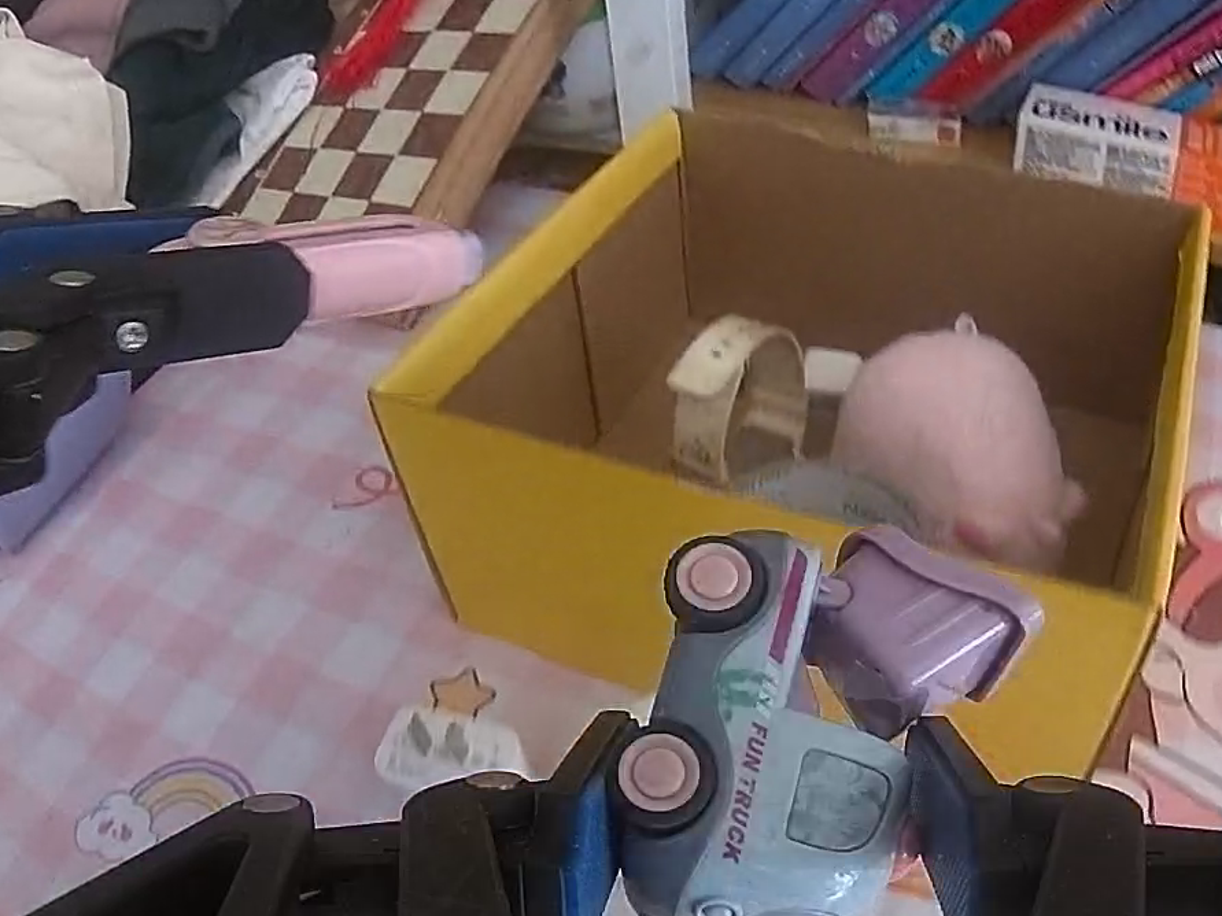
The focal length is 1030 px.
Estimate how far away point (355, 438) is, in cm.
46.7
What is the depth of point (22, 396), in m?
0.100
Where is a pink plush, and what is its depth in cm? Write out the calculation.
Pixel: (941, 416)
Edges: (866, 359), (1066, 525)
Size in the image = sqrt((1066 - 866)^2 + (525 - 359)^2) = 260 px
Real size ≈ 9.8 cm
Distance from the camera = focal length * real size / size in the image = 1030 * 9.8 / 260 = 38.8 cm
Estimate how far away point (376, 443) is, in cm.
46.3
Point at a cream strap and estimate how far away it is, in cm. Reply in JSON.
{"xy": [759, 359], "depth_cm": 38.3}
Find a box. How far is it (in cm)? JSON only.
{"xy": [1078, 136], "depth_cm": 50.8}
